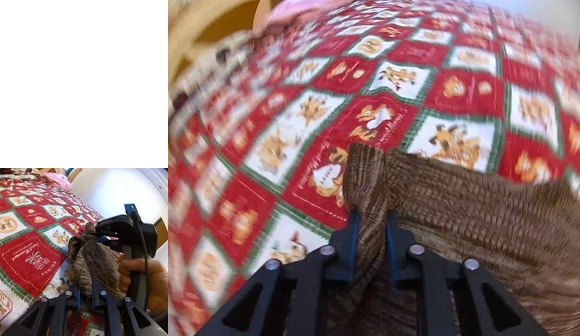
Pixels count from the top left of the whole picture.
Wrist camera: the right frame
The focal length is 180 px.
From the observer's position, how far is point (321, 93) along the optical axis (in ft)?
0.824

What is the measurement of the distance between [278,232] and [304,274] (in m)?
0.117

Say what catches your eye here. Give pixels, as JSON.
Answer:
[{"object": "curved wooden headboard", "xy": [199, 51]}]

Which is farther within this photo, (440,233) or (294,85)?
(294,85)

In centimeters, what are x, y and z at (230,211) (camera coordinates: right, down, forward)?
(-18.1, 5.4, 17.1)

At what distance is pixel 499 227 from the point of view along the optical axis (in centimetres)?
9.9

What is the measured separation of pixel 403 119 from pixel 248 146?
8.69 inches

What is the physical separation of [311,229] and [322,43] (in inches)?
17.10

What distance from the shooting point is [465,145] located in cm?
15.3

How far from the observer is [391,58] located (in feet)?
0.874

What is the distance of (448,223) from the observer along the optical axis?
0.112 m

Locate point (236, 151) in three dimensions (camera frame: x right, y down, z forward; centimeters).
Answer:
(-21.6, -2.6, 22.3)

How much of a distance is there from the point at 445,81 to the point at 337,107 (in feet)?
0.491

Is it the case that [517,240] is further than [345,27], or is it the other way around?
[345,27]

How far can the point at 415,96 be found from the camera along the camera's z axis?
208mm

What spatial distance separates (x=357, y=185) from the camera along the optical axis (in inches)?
4.94

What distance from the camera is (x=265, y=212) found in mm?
166

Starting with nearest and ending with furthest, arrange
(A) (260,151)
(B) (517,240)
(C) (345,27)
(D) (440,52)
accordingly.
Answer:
(B) (517,240) → (A) (260,151) → (D) (440,52) → (C) (345,27)
